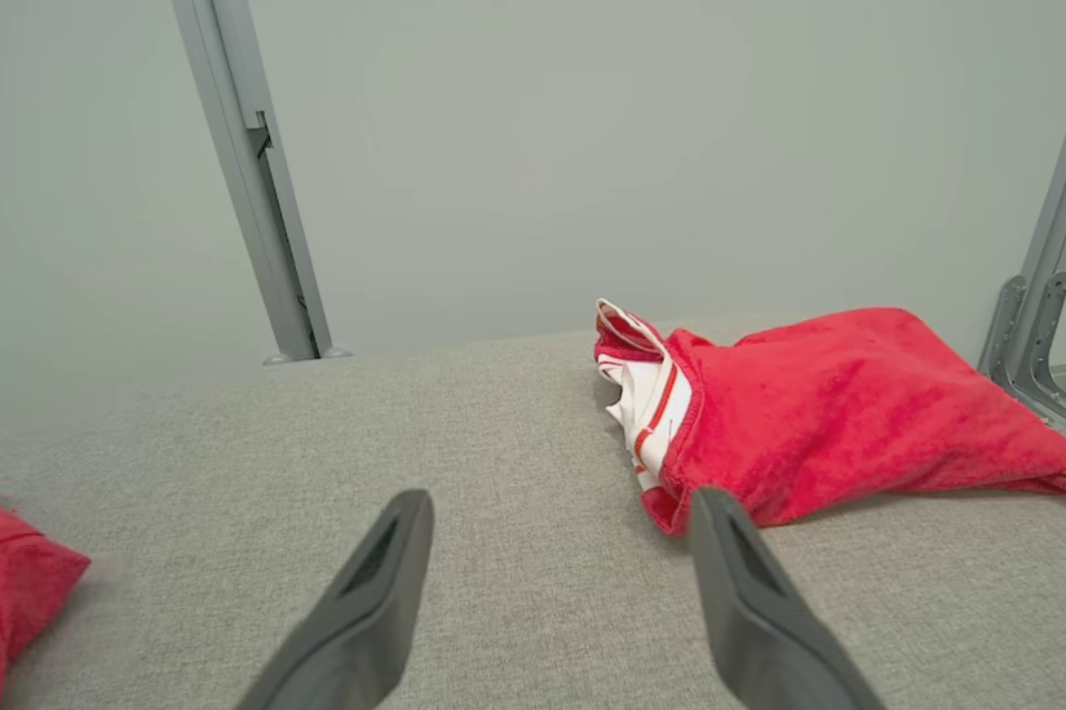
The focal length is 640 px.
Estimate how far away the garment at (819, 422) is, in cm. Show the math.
Real size: about 20.0 cm
Opposite edges: (614, 416), (1048, 429)
Size in the image = sqrt((1048 - 614)^2 + (429 - 416)^2) = 434 px
Distance = focal length * real size / size in the image = 640 * 20.0 / 434 = 29.5 cm
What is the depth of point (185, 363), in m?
0.777
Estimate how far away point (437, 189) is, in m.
0.719
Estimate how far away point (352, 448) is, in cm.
32.9
